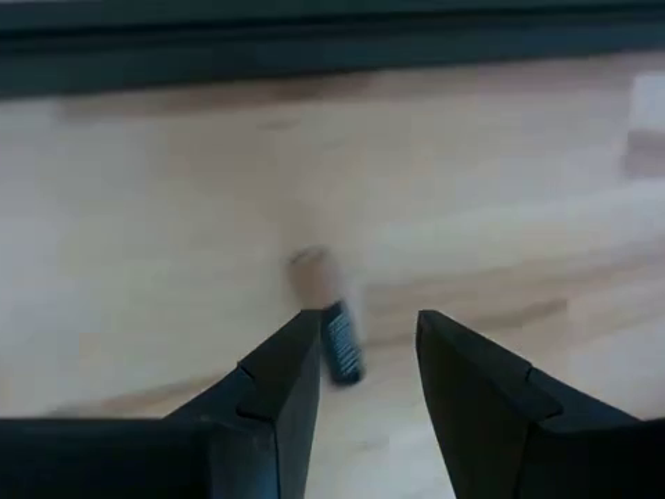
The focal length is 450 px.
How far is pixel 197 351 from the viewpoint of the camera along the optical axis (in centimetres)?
15.0

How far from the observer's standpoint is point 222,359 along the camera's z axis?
0.501 ft

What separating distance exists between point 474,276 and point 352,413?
71 millimetres

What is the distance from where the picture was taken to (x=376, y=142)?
146mm

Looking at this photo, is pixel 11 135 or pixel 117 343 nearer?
pixel 11 135

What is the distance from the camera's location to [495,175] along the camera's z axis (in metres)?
0.16

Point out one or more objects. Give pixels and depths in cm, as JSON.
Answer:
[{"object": "lone battery", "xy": [333, 312], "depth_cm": 15.4}]

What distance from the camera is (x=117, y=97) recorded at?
123mm

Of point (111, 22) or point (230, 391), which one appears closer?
point (230, 391)

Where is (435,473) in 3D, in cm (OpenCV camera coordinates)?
(4.5, 9.8, 19.6)

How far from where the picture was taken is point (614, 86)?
0.17 m

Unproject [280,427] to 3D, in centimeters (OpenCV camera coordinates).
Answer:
(-0.7, 2.6, 6.4)

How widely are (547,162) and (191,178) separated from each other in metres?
0.13

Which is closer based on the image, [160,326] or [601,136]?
[160,326]

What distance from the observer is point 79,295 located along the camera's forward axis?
13.4cm

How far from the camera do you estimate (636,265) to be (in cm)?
19.3

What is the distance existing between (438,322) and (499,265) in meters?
0.09

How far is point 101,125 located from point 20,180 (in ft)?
0.09
